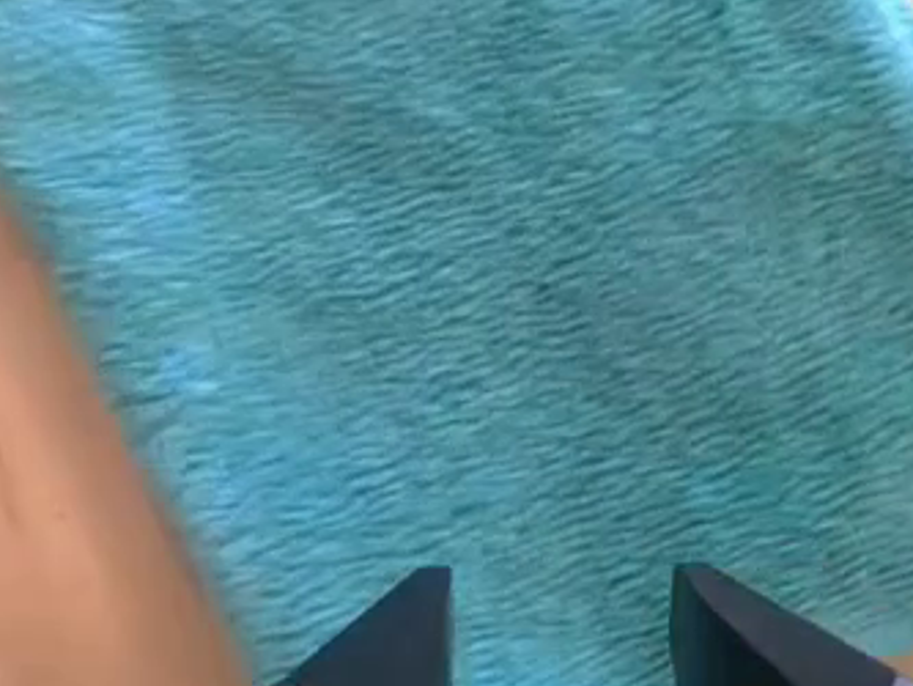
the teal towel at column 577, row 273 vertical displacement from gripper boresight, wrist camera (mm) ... up by 31
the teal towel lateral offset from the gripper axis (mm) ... right by 7
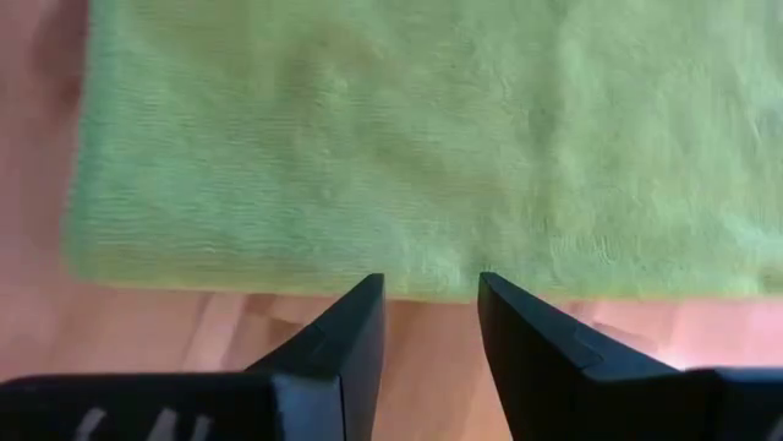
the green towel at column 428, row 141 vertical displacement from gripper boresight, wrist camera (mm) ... up by 35
